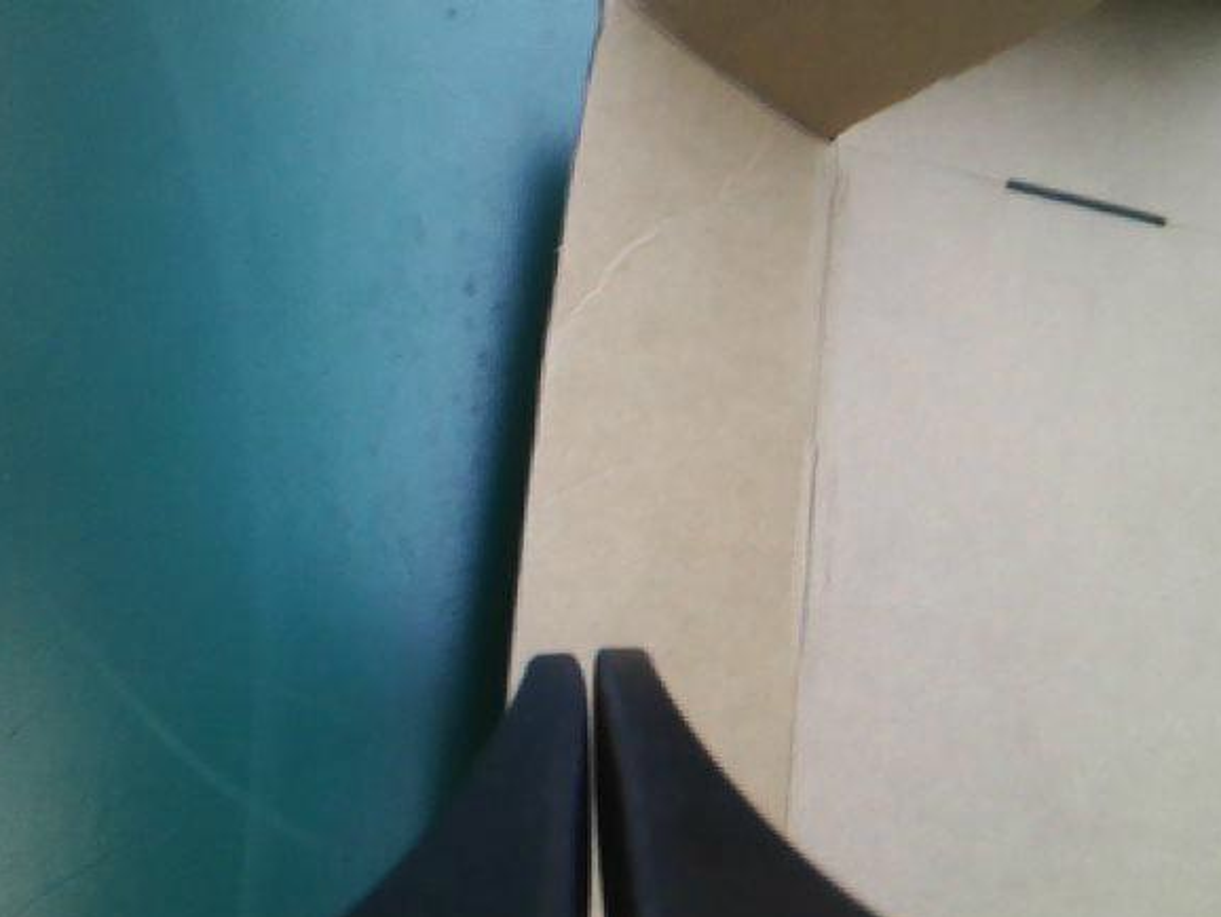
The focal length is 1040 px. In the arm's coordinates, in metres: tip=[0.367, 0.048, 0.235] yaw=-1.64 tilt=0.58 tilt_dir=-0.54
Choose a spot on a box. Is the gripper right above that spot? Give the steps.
Box: at (966, 529)
Spot straight below the gripper: (416, 672)
Offset right in the picture ≈ 0.171 m
Offset up in the picture ≈ 0.036 m
Picture right, in the arm's axes = (cos(yaw), sin(yaw)) = (cos(-1.64), sin(-1.64)) = (-0.069, -0.998)
Picture up, in the arm's axes = (-sin(yaw), cos(yaw)) = (0.998, -0.069)
Move = offset right × picture right + offset up × picture up = 0.171 × (-0.069, -0.998) + 0.036 × (0.998, -0.069) = (0.024, -0.173) m
Target = tip + move = (0.367, 0.048) + (0.024, -0.173) = (0.391, -0.125) m
Distance to move = √(0.024² + (-0.173)²) = 0.175 m
Lined up (within 0.02 m)? 0.175 ≥ 0.02, so no
